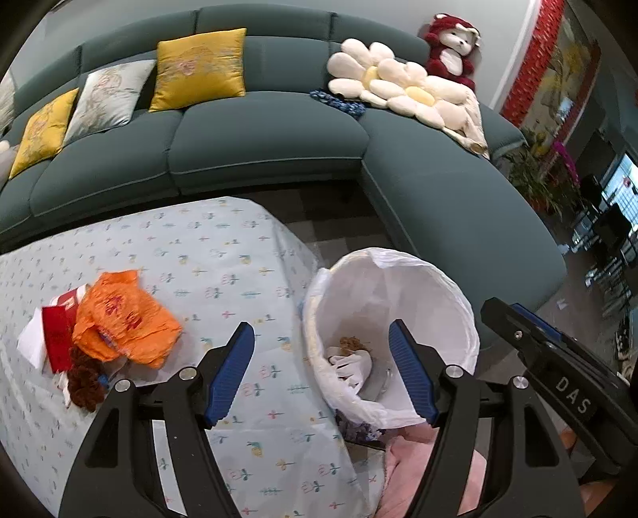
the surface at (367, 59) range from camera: 37.3 inches
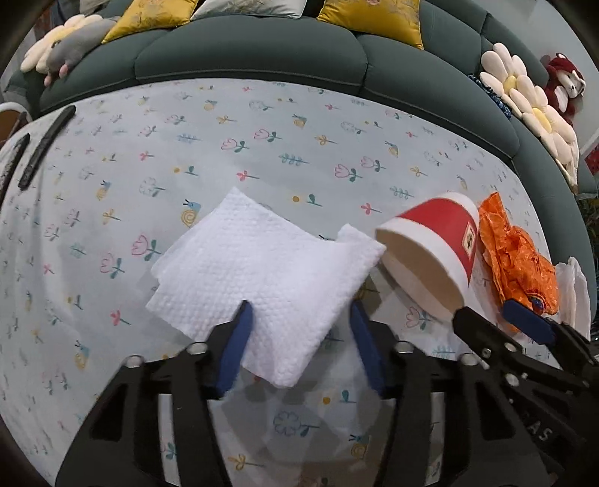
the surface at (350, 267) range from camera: 4.6 inches
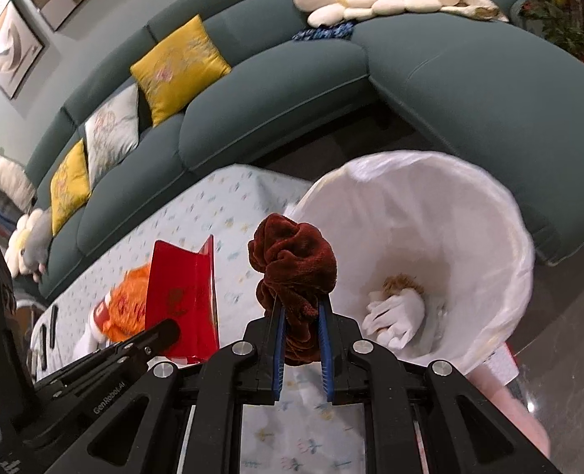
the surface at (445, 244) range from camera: 12.8 inches
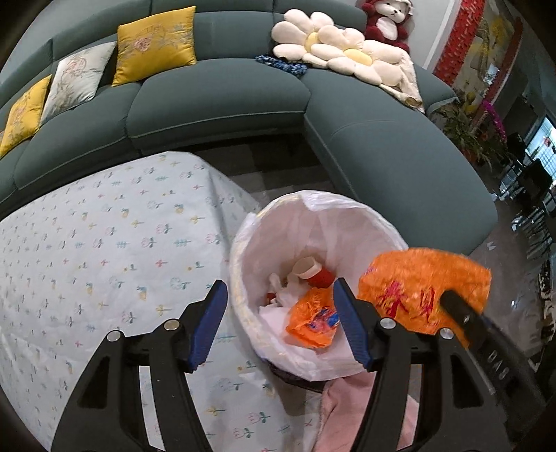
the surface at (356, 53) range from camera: 33.6 inches
